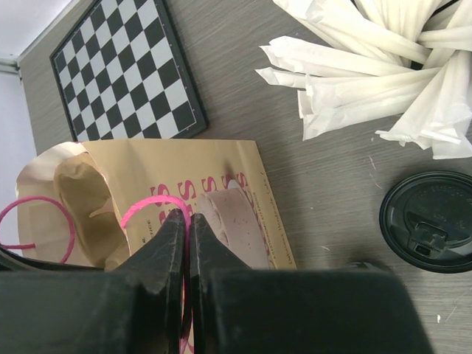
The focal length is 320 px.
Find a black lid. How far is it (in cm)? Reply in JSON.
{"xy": [444, 214], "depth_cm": 28.9}
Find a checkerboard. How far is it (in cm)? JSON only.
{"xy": [129, 96], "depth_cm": 54.0}
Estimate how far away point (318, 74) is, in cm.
18.3
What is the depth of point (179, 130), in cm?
48.1
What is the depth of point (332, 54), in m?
0.187
